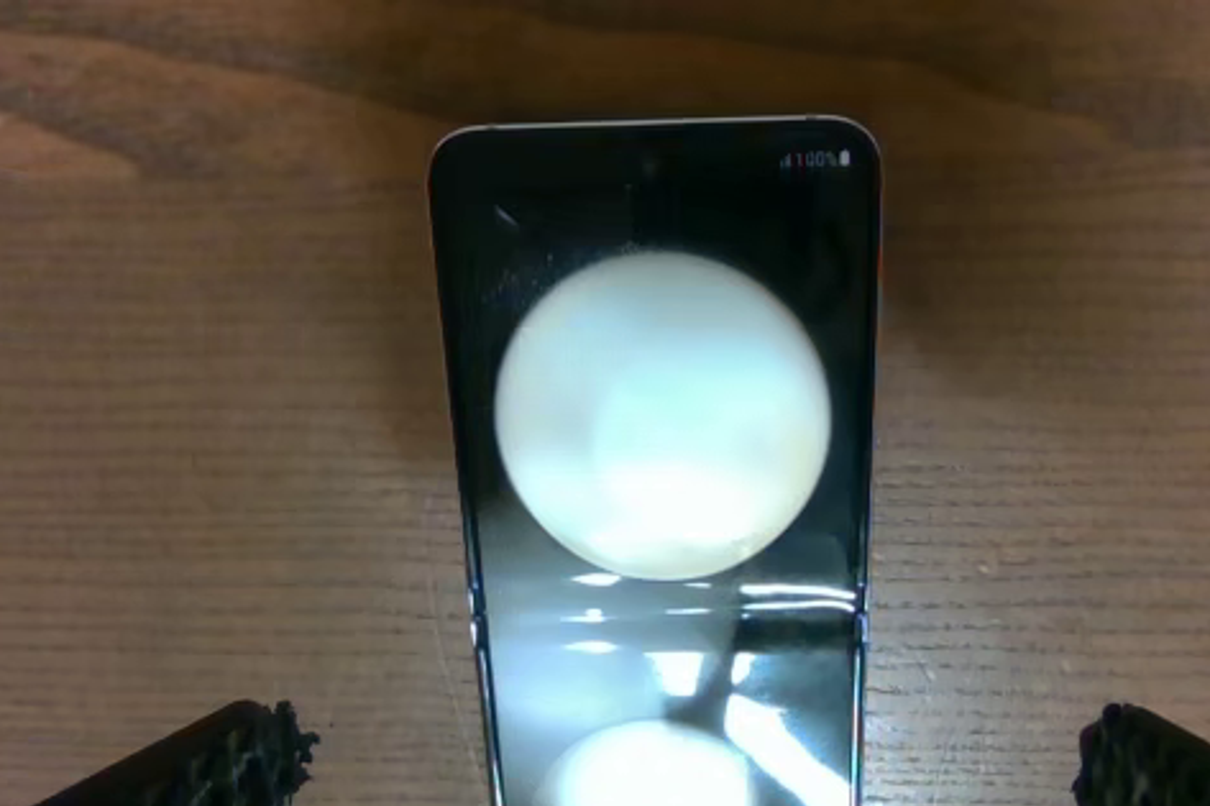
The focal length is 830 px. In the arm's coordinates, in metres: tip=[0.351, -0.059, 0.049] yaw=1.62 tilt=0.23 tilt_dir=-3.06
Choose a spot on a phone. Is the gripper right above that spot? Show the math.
Phone: pixel (658, 244)
Spot straight below the gripper: (685, 589)
Error right in the image ≈ -0.005 m
Error up in the image ≈ 0.058 m
Image right, in the arm's axes = (cos(yaw), sin(yaw)) = (cos(1.62), sin(1.62)) = (-0.049, 0.999)
Image up, in the arm's axes = (-sin(yaw), cos(yaw)) = (-0.999, -0.049)
Move = error right × image right + error up × image up = -0.005 × (-0.049, 0.999) + 0.058 × (-0.999, -0.049) = (-0.058, -0.008) m
New position = tip + move = (0.351, -0.059) + (-0.058, -0.008) = (0.293, -0.067) m
Distance to move = √((-0.058)² + (-0.008)²) = 0.059 m
Lined up (within 0.02 m)? 0.059 ≥ 0.02, so no
